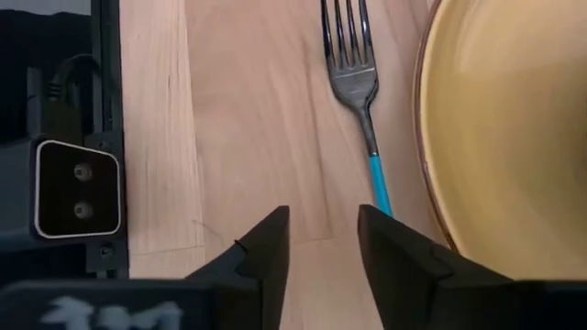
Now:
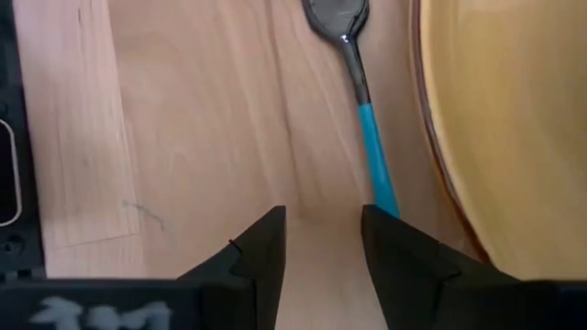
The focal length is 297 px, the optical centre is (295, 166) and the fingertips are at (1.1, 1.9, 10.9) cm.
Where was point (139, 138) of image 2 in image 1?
[208, 171]
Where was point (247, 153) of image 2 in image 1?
[289, 187]
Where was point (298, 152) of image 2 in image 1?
[328, 189]
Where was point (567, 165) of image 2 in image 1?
[533, 206]
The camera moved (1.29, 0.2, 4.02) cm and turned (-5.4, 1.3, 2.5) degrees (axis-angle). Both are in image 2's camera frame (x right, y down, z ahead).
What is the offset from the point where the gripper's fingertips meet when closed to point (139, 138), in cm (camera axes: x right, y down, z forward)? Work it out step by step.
Same point in image 1: (208, 171)
Lens distortion: small
Without the rotation = (208, 171) rotated by (5.4, -1.3, -2.5) degrees = (200, 147)
Shift in x = 200 - 139 = 61 px
Pixels from centre = 200 - 295 = -95 px
Depth = (focal length × move right - pixels from centre × move ahead) / shift = (297 × 1.29 - (-95) × 4.02) / 61 = (383.13 - (-381.9)) / 61 = 765.03 / 61 = 12.5 cm
Right of the camera = (x - centre x) × depth / focal length = (139 - 295) × 12.5 / 297 = -6.6 cm
Down from the camera = (y - centre y) × depth / focal length = (138 - 166) × 12.5 / 297 = -1.2 cm
From the fingertips = (right, down, depth) - fingertips = (-6.6, -1.2, 12.5) - (1.1, 1.9, 10.9) = (-7.7, -3.1, 1.6) cm
Between the fingers? no
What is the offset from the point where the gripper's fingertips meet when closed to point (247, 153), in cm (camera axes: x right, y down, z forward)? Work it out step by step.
Same point in image 1: (289, 187)
Lens distortion: small
Without the rotation = (289, 187) rotated by (5.4, -1.3, -2.5) degrees = (283, 159)
Shift in x = 283 - 247 = 36 px
Pixels from centre = 283 - 295 = -12 px
Depth = (focal length × move right - pixels from centre × move ahead) / shift = (297 × 1.29 - (-12) × 4.02) / 36 = (383.13 - (-48.24)) / 36 = 431.37 / 36 = 12.0 cm
Right of the camera = (x - centre x) × depth / focal length = (247 - 295) × 12.0 / 297 = -1.9 cm
Down from the camera = (y - centre y) × depth / focal length = (153 - 166) × 12.0 / 297 = -0.5 cm
From the fingertips = (right, down, depth) - fingertips = (-1.9, -0.5, 12.0) - (1.1, 1.9, 10.9) = (-3.0, -2.4, 1.1) cm
Between the fingers? no
